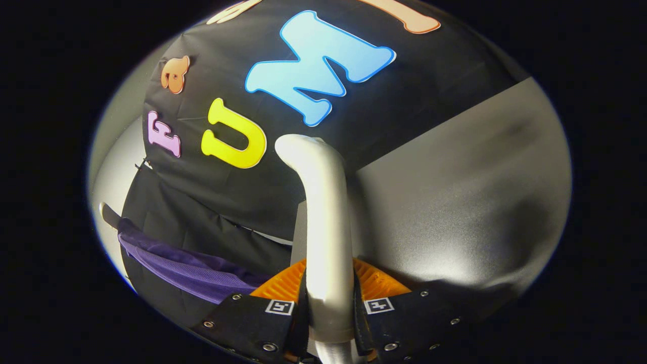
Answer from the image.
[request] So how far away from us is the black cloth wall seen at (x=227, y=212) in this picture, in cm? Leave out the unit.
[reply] 82.2
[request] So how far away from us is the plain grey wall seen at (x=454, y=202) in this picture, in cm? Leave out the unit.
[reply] 11.1
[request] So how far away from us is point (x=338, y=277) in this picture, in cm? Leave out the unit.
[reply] 9.0
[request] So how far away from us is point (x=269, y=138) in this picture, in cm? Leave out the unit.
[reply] 52.0
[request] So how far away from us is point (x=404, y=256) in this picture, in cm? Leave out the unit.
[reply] 12.5
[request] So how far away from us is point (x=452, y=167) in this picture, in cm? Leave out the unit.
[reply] 12.3
